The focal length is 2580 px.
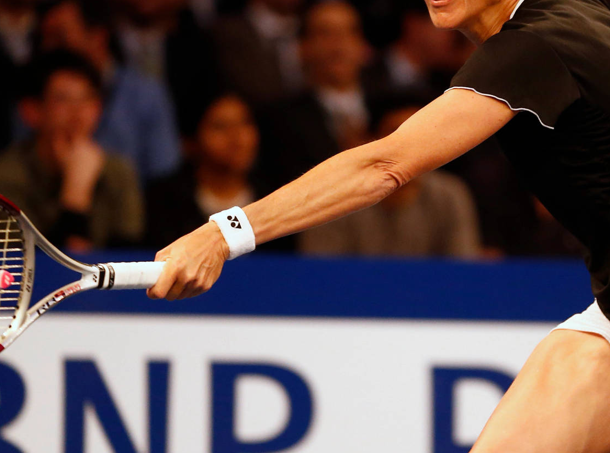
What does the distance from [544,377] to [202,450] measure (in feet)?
8.08

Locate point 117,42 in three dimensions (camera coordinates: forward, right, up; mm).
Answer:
(11930, -870, 854)

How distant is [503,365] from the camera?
8.33 m

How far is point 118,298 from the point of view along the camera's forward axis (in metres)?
8.08

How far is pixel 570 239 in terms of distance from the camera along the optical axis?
10.7 meters

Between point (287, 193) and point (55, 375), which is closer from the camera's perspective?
point (287, 193)

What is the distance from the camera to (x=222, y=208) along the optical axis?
1051cm

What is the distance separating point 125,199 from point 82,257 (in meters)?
2.12

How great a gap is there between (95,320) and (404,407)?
1.02 meters

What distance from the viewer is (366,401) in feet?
26.9

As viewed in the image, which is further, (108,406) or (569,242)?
(569,242)

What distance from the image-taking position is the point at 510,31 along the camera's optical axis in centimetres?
522

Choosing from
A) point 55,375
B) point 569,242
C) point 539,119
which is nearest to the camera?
point 539,119

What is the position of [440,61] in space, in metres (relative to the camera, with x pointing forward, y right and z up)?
(13.49, 0.71, 0.86)

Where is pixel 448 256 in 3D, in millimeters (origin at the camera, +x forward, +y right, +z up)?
(10482, 586, -121)

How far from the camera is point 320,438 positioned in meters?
8.16

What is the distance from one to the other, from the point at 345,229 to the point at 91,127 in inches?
43.4

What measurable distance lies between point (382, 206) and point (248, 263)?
8.29 feet

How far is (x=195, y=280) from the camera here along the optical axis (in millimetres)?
4890

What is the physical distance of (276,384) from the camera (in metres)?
8.16

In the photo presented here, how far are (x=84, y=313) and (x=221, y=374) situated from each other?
0.47m

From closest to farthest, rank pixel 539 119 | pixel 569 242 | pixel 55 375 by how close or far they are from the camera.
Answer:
1. pixel 539 119
2. pixel 55 375
3. pixel 569 242

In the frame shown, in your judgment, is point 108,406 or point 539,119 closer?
point 539,119
